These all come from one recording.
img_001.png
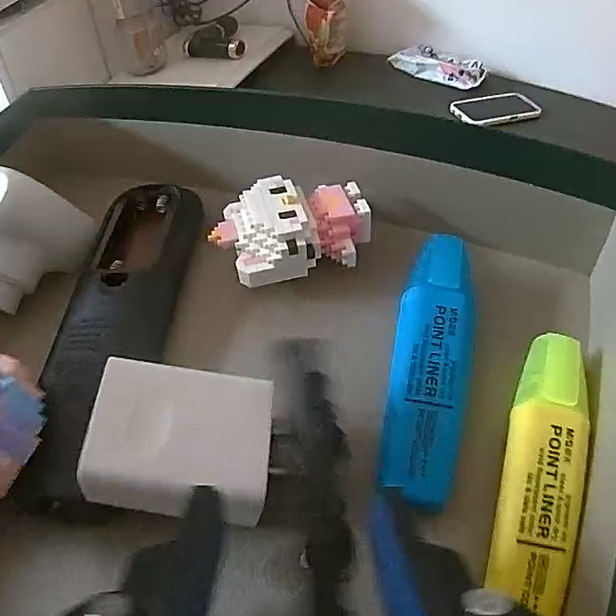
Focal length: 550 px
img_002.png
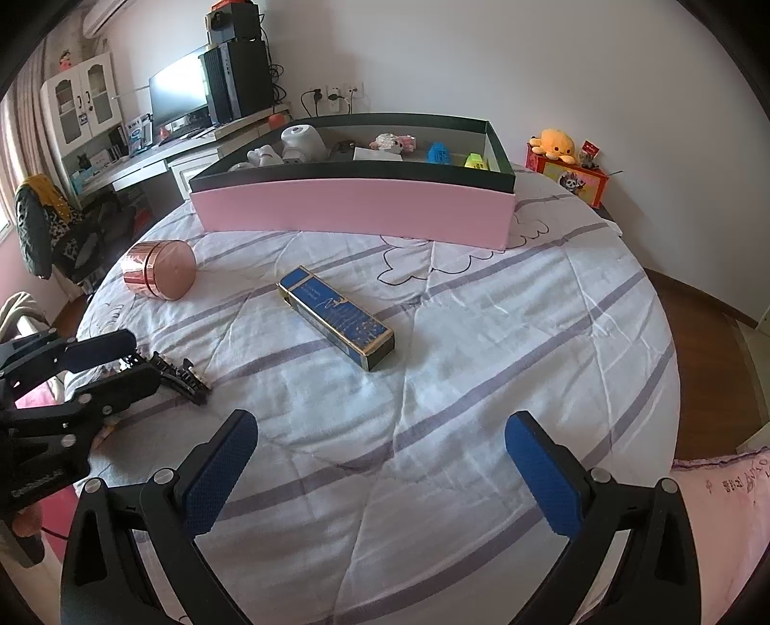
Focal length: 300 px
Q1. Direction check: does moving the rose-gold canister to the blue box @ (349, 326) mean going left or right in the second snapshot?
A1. Right.

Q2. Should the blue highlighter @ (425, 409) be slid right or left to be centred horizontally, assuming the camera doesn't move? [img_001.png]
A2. Left.

